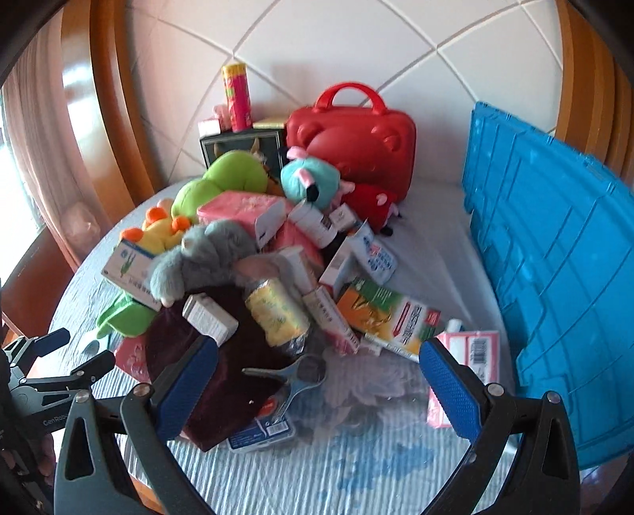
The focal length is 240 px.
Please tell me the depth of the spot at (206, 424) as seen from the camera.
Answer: Maybe 8.2 inches.
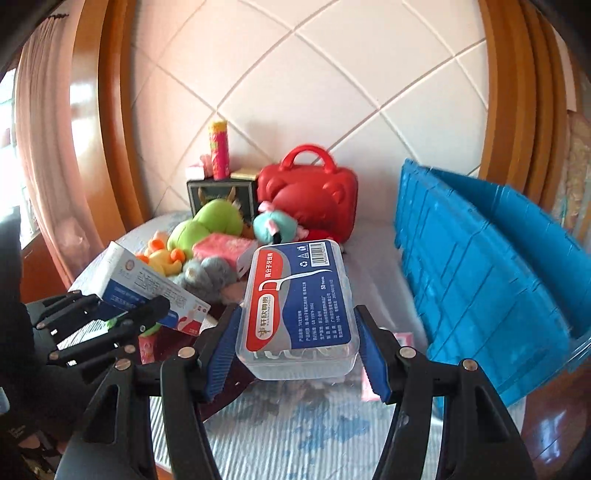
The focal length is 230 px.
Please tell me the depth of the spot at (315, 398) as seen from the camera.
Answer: Maybe 13.1 inches.
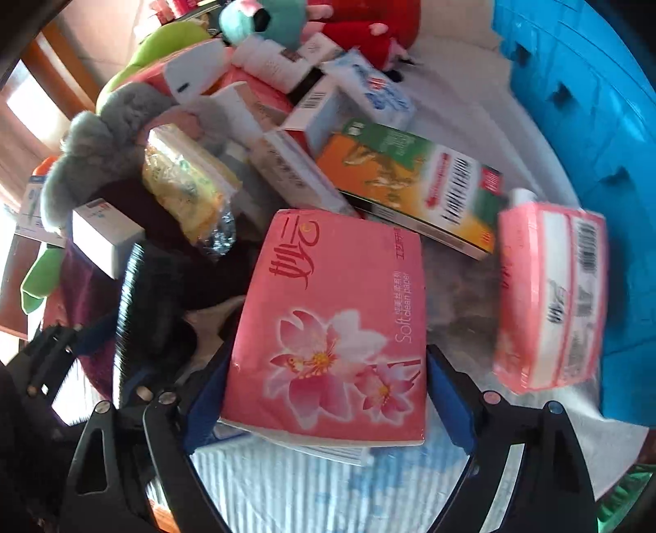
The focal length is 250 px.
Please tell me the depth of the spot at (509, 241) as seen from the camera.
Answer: Maybe 5.1 inches.
